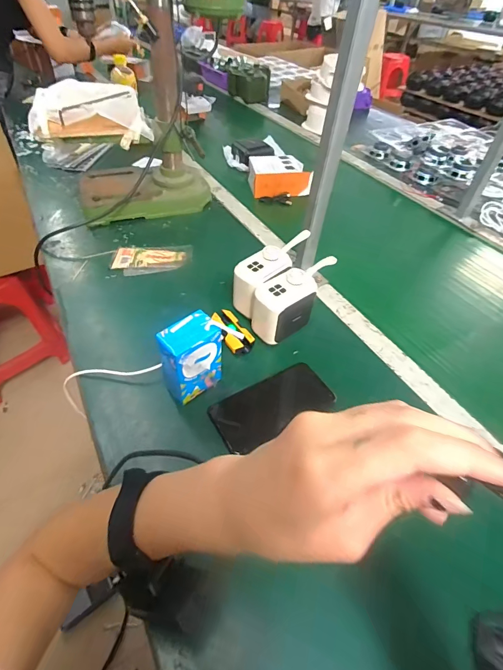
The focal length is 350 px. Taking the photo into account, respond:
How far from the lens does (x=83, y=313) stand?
55.1 centimetres

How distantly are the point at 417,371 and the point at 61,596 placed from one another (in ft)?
1.531

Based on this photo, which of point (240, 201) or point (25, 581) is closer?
point (25, 581)

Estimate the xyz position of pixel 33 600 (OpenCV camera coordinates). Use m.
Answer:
(-0.150, 0.180, 0.252)

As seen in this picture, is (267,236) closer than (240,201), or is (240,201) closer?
(267,236)

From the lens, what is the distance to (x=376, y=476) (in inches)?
5.55

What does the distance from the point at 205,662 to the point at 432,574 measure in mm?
215

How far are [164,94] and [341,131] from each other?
412 millimetres

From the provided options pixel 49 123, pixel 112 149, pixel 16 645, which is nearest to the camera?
pixel 16 645

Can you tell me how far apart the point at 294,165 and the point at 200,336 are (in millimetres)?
635

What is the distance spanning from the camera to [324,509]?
0.481ft

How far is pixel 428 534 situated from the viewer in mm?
339

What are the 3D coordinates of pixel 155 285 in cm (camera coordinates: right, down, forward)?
(-16.9, -9.0, 60.8)

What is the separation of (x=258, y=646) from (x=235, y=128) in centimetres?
169.6

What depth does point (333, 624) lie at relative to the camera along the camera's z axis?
0.345 metres

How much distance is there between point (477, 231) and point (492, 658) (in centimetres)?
82.5

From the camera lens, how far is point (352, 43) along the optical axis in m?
0.386

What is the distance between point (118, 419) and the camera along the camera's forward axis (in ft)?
1.448

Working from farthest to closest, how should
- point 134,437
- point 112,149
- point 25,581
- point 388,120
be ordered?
point 388,120 → point 112,149 → point 134,437 → point 25,581

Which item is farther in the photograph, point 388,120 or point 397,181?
point 388,120

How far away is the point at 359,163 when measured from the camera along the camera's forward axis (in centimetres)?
101.6

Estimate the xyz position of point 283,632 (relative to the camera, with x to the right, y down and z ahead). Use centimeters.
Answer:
(2.8, 27.3, 35.0)

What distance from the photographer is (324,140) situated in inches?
18.51
